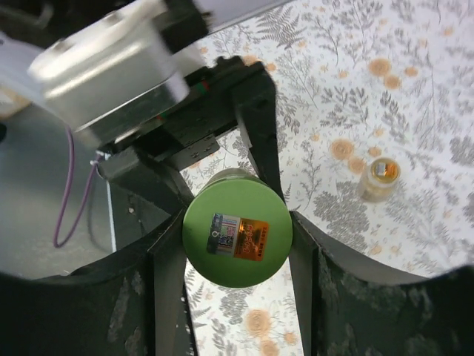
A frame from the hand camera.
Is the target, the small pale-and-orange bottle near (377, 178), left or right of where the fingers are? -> right
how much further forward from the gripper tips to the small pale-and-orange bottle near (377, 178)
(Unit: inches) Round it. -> 7
